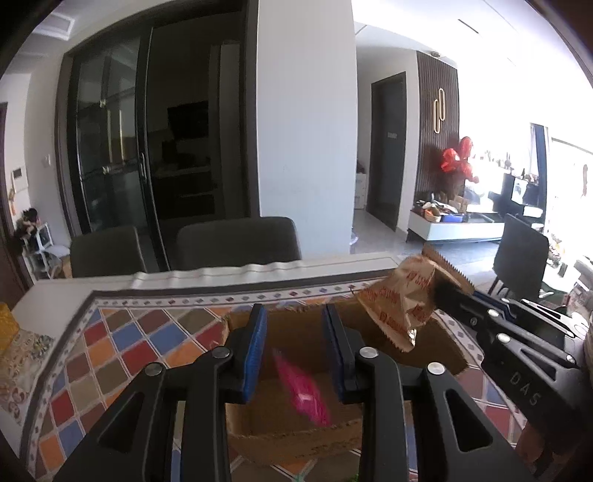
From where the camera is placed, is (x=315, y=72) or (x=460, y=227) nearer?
(x=315, y=72)

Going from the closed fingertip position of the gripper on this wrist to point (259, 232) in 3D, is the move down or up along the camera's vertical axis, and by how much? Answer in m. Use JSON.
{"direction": "up", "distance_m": 0.092}

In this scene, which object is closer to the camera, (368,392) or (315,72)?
(368,392)

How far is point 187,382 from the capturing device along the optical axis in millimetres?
69

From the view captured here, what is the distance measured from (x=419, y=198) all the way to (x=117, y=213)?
9.598ft

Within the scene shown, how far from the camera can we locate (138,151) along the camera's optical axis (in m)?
1.112

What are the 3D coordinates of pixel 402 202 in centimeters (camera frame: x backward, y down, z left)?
(-254.4, -60.4, -134.2)

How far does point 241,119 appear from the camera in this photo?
115.8 centimetres

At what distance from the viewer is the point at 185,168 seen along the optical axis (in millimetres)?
2920

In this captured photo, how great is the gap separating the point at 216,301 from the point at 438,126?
267.9cm

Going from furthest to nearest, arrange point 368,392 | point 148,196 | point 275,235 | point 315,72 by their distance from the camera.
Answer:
1. point 148,196
2. point 315,72
3. point 275,235
4. point 368,392

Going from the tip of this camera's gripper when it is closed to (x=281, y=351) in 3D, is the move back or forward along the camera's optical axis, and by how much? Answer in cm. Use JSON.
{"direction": "forward", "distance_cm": 14.8}

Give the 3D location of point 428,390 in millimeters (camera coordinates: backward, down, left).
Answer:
(-60, 50, -49)

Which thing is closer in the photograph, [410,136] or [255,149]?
[255,149]

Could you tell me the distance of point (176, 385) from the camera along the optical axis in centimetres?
6.7

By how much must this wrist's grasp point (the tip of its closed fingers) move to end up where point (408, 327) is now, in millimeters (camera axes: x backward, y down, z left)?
(6, 13, -72)

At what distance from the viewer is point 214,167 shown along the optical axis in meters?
1.426

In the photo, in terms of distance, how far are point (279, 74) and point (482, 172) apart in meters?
2.817

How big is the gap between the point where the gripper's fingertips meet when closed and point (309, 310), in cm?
12.7

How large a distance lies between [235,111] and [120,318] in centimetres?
128.3

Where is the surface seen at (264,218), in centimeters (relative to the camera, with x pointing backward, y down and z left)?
(-67.6, -10.0, 8.7)

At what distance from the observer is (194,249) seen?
0.627 meters

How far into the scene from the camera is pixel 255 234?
2.168ft

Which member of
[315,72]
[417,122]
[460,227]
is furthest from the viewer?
[460,227]

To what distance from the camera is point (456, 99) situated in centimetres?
171.4

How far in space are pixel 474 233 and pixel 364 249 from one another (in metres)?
1.548

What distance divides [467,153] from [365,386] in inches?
119.26
